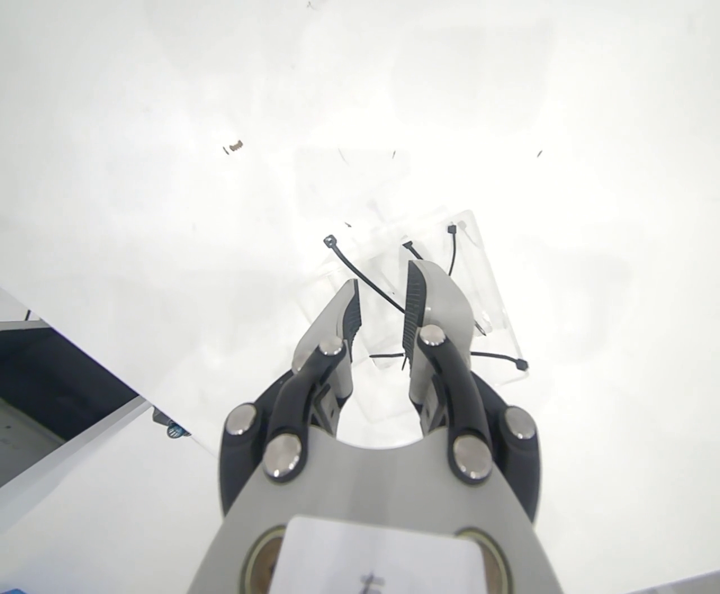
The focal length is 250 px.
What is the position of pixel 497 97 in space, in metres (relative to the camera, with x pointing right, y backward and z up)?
(0.060, -0.130, 0.093)

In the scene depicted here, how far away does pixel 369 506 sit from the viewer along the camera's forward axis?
5.0 cm

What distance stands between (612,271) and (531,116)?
105 mm

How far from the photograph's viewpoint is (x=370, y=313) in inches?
6.75

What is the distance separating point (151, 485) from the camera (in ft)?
3.25

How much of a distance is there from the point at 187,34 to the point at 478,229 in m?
0.19

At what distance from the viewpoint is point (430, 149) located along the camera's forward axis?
0.455 ft

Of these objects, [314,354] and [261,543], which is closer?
[261,543]

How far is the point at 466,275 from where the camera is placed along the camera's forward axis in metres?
0.16

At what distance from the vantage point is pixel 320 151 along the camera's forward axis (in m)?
0.14

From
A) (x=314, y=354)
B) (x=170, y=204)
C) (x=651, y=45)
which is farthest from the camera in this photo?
(x=170, y=204)

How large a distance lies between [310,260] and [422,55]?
0.13 metres

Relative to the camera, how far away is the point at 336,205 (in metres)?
0.15

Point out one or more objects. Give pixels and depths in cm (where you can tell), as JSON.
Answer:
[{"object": "black zip tie", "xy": [360, 272]}, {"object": "small dark screw", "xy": [236, 147], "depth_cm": 14.4}, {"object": "clear plastic holder", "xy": [489, 280]}]

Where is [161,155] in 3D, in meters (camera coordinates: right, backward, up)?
(-0.130, -0.148, 0.072)

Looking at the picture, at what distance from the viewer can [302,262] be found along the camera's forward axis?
0.16 meters

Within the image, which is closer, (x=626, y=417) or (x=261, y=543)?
(x=261, y=543)

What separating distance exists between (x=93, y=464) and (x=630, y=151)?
66.96 inches
